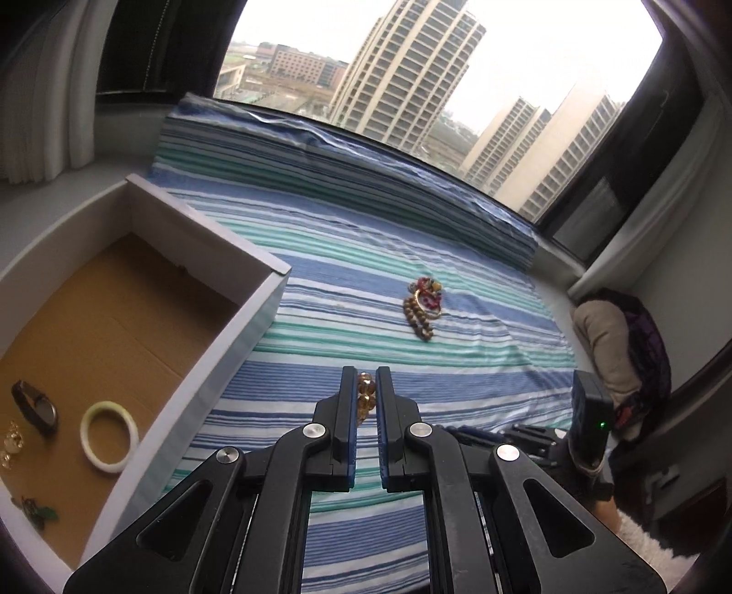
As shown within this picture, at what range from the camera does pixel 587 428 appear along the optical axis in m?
0.154

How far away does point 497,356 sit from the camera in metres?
0.542

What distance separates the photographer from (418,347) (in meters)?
0.463

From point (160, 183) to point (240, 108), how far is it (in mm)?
245

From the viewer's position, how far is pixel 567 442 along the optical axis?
18.6 centimetres

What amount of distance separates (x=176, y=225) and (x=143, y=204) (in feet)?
0.273

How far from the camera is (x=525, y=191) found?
88.9 cm

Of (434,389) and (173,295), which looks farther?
(434,389)

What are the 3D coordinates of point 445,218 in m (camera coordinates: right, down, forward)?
(0.228, -0.231, 0.737)

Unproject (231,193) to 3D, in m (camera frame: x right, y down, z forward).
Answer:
(-0.273, -0.224, 0.504)

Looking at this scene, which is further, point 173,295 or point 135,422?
point 173,295

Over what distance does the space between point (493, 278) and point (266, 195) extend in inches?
25.35

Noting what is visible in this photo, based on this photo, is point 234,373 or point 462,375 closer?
point 234,373

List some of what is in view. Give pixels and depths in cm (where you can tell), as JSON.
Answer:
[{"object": "open box", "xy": [256, 329]}, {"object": "dark watch", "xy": [34, 409]}, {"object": "cushion", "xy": [604, 347], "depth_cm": 72.7}, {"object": "gold bead necklace", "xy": [365, 396]}, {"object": "bedspread", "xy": [366, 256], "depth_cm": 55.9}, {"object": "pale green bangle", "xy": [110, 437]}]

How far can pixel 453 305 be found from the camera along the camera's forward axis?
58.1 centimetres

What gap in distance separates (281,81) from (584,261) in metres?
1.694

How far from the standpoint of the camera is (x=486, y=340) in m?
0.560

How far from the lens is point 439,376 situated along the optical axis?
44.2cm
